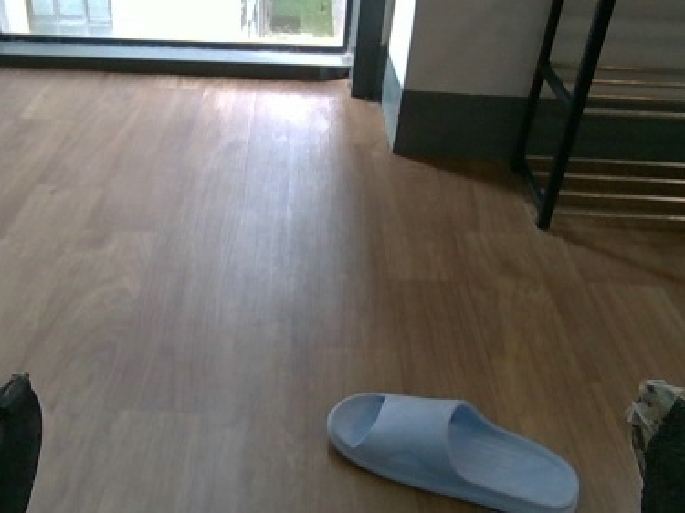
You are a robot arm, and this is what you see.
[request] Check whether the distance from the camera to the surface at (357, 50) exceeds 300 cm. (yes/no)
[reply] no
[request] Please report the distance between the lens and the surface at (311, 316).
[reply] 89.4 cm
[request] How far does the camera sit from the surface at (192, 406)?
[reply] 75.7 cm
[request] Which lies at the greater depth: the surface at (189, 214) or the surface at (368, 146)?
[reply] the surface at (368, 146)
